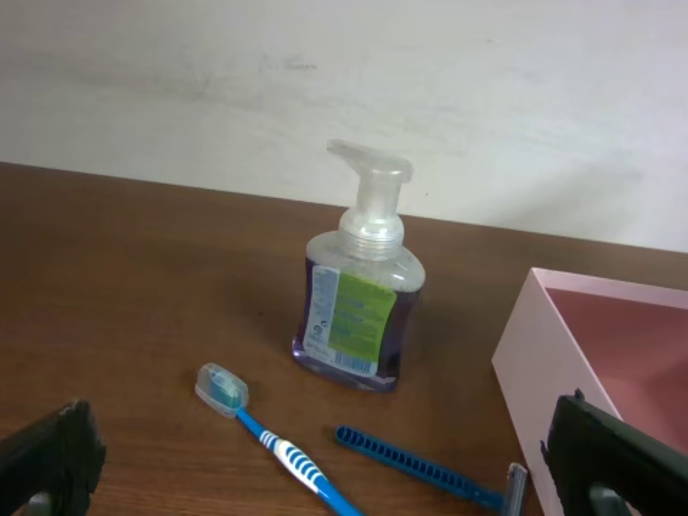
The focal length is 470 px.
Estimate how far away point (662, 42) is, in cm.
52.3
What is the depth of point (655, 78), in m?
0.542
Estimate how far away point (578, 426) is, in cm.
8.5
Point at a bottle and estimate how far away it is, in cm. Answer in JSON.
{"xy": [366, 274], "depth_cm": 29.1}
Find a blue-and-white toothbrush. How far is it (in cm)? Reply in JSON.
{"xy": [220, 386], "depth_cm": 30.1}
